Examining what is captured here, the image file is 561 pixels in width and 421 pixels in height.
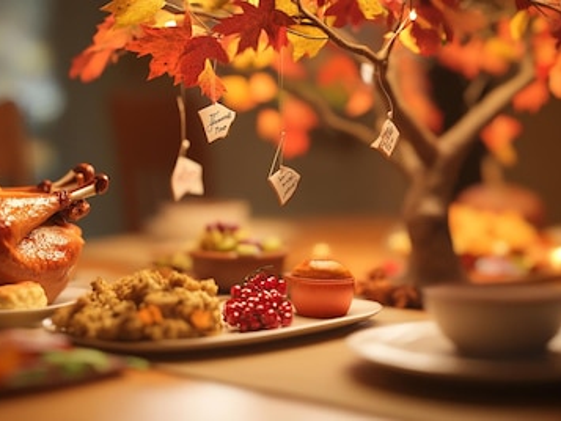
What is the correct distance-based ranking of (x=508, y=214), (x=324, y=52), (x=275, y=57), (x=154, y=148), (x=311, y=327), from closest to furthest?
(x=311, y=327), (x=275, y=57), (x=508, y=214), (x=154, y=148), (x=324, y=52)

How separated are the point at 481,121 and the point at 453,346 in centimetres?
63

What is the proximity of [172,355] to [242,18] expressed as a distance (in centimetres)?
37

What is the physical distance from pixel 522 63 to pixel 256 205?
2.91m

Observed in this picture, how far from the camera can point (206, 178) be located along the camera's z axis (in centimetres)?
294

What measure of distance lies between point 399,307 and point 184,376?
486 millimetres

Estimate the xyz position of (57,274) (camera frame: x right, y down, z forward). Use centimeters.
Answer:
(-24, 7, 122)

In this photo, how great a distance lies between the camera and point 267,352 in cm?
111

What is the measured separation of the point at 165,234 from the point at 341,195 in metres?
3.12

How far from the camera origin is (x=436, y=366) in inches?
36.9

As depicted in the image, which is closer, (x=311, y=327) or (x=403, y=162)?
(x=311, y=327)

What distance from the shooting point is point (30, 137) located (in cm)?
422

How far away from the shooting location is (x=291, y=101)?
2190mm

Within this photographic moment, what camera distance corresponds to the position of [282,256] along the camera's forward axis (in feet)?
5.03

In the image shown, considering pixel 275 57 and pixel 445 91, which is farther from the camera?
pixel 445 91

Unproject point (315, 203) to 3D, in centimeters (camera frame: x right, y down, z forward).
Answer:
(15, -3, 503)

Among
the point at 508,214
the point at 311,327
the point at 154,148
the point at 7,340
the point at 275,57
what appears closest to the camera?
the point at 7,340

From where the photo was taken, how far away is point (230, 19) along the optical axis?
1.18 metres

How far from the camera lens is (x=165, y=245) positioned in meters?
1.95

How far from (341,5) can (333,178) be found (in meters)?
3.88

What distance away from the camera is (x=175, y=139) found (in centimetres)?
296

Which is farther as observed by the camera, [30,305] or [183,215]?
[183,215]

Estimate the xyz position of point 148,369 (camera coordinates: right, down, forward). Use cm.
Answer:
(-12, 15, 102)
